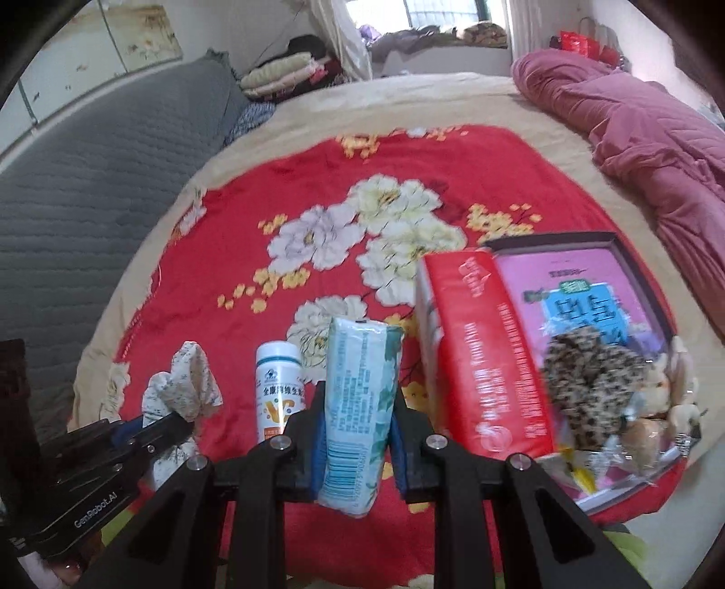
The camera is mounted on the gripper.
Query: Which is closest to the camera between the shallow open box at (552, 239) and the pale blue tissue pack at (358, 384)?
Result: pale blue tissue pack
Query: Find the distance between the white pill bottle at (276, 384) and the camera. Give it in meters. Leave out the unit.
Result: 0.24
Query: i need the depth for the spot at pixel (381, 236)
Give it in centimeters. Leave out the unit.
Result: 38
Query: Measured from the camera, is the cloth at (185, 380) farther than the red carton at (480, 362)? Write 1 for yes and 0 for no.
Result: 0
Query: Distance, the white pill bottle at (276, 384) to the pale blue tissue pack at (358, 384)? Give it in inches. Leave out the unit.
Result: 7
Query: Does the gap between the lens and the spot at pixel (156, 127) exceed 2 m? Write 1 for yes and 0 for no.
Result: 0
